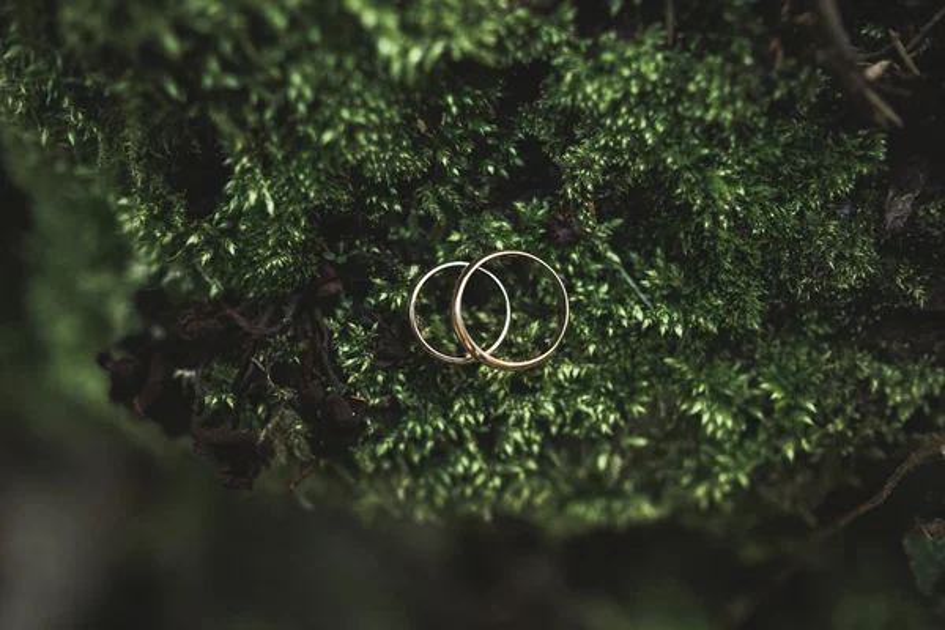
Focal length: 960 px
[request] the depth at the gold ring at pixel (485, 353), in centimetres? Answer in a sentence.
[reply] The estimated depth of the gold ring at pixel (485, 353) from the camera is 17.4 cm.
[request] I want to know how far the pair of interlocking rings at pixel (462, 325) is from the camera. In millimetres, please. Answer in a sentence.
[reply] In this image, the depth of the pair of interlocking rings at pixel (462, 325) is roughly 170 mm.
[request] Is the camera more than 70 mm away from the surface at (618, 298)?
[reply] yes
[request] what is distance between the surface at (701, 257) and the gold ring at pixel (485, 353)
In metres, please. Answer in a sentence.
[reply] Measured in 3D, the distance from the surface at (701, 257) to the gold ring at pixel (485, 353) is 0.045 m.
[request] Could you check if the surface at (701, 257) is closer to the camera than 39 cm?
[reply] yes
